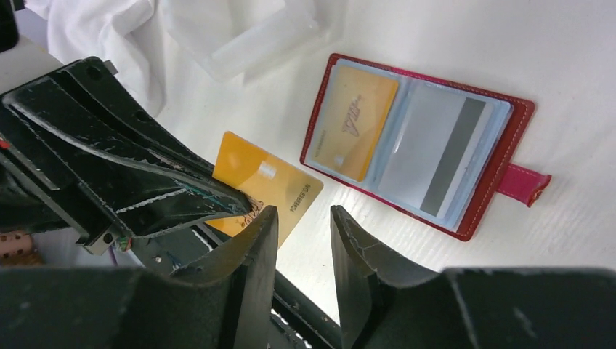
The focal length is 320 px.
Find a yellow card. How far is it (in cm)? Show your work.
Pixel: (360, 90)
Edges: (333, 169), (368, 72)
Size in pixels = √((368 − 333)² + (169 − 72)²) = 103 px
Actual size ≈ 8.5 cm
Distance = focal length × actual size / size in pixels = 320 × 8.5 / 103 = 26.4 cm
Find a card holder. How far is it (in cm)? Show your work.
Pixel: (413, 134)
Edges: (378, 199), (434, 77)
Size in pixels = √((434 − 378)² + (199 − 77)²) = 134 px
Actual size ≈ 10.1 cm
Distance = focal length × actual size / size in pixels = 320 × 10.1 / 134 = 24.1 cm
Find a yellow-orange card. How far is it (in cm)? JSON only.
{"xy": [272, 182], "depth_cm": 16.2}
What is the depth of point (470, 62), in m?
0.22
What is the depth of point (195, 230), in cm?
40.2
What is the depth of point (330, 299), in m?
0.30
